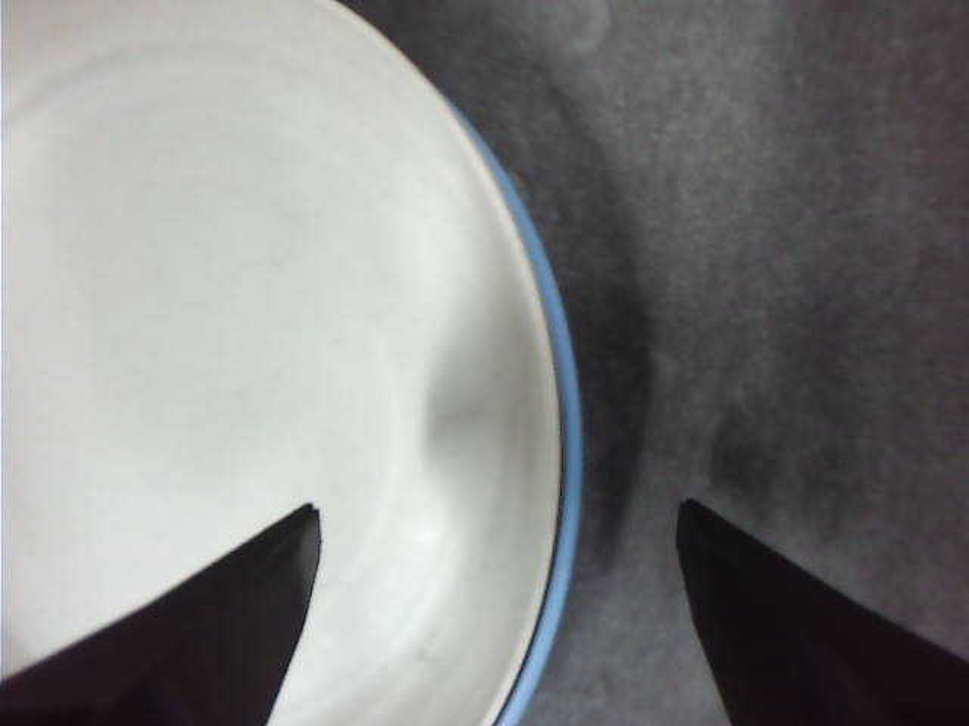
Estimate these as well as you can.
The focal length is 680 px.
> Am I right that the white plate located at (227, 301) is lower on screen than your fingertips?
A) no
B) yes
A) no
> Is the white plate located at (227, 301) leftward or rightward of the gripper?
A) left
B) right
A) left
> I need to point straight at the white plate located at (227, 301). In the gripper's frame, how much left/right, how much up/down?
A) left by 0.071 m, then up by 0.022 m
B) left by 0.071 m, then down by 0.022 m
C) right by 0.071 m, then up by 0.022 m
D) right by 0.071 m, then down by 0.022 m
A) left by 0.071 m, then up by 0.022 m
